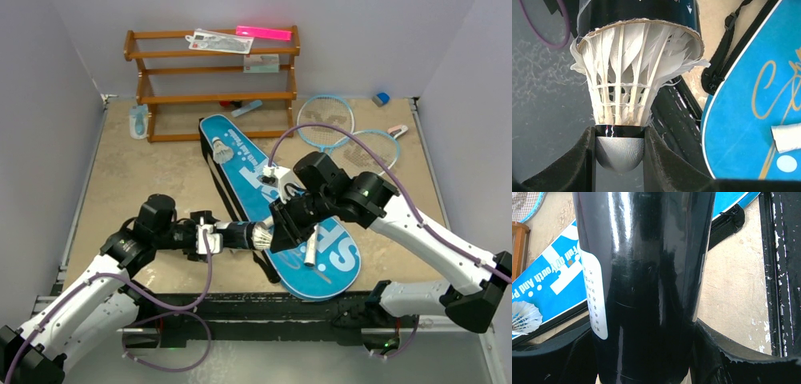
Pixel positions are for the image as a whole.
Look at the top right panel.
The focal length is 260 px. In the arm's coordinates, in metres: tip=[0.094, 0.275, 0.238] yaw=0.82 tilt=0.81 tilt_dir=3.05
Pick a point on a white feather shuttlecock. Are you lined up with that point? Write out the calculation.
White feather shuttlecock: pixel (629, 76)
Where the gripper would land if lowered vertically: (716, 75)
Gap right in the image ~ 0.010 m, after correcting for the viewing angle (in raw pixels, the point is left of the landing spot)
Gap up in the image ~ 0.034 m
Image right, in the arm's axes = (cos(yaw), sin(yaw)) = (cos(0.82), sin(0.82)) = (0.682, 0.731)
Image up, in the arm's axes = (-sin(yaw), cos(yaw)) = (-0.731, 0.682)
Move = gap right * image right + gap up * image up = 0.010 * (0.682, 0.731) + 0.034 * (-0.731, 0.682) = (-0.018, 0.030) m
Target = tip + move = (0.094, 0.275) + (-0.018, 0.030) = (0.076, 0.305) m
Distance to move = sqrt((-0.018)**2 + 0.030**2) = 0.035 m
Lined up (within 0.02 m)? 0.035 >= 0.02, so no
